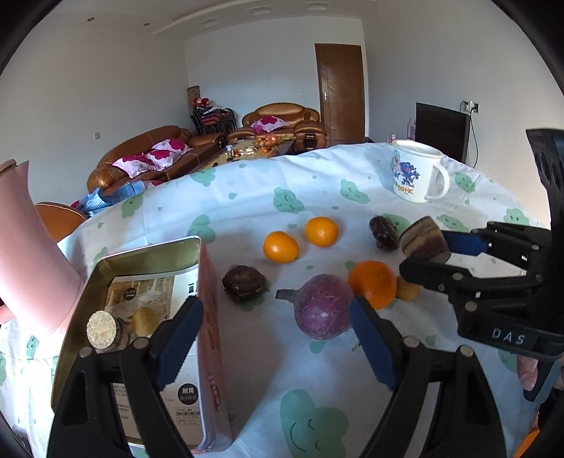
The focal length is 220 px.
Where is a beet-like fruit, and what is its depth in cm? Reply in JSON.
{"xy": [322, 302], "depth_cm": 13.8}
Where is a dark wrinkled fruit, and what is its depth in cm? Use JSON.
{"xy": [382, 228], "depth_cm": 22.3}
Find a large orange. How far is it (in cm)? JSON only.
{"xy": [373, 280], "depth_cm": 16.6}
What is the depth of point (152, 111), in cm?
257.9
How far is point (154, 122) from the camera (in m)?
2.676
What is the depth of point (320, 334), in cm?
14.1
